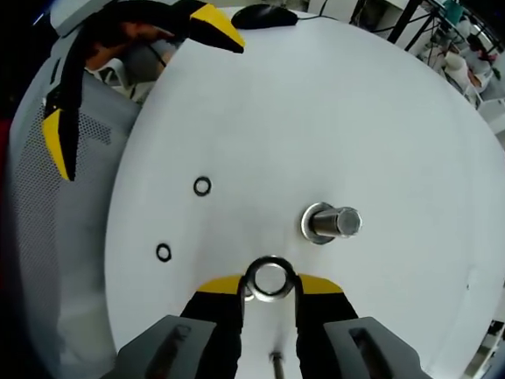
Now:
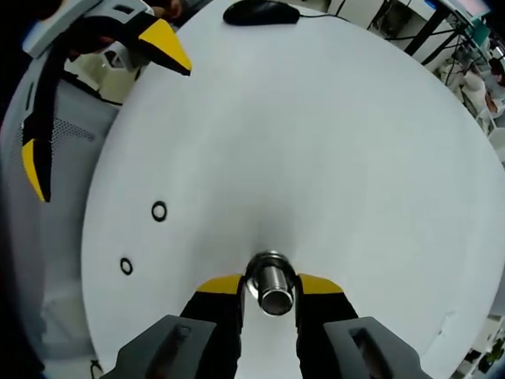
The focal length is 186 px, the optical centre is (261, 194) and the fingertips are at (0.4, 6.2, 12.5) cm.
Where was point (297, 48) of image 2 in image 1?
[299, 48]
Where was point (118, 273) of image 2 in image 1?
[154, 262]
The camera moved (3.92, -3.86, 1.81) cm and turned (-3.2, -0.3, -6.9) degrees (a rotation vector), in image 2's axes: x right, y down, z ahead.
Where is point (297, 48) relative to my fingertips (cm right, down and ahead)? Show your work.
Same point in image 1: (299, 48)
Lens distortion: too large to triangulate
Estimated depth ≈ 17.4 cm
Right of the camera ≈ 4.4 cm
Down from the camera ≈ -18.1 cm
From the fingertips = (right, down, depth) - fingertips = (4.4, -18.1, 17.4) - (0.4, 6.2, 12.5) = (4.0, -24.3, 4.9) cm
Between the fingers? no
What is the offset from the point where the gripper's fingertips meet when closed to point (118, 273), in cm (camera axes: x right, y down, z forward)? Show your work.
Same point in image 1: (154, 262)
Lens distortion: too large to triangulate
Estimated depth ≈ 14.5 cm
Right of the camera ≈ -15.7 cm
Down from the camera ≈ 8.6 cm
From the fingertips = (right, down, depth) - fingertips = (-15.7, 8.6, 14.5) - (0.4, 6.2, 12.5) = (-16.1, 2.4, 2.0) cm
Between the fingers? no
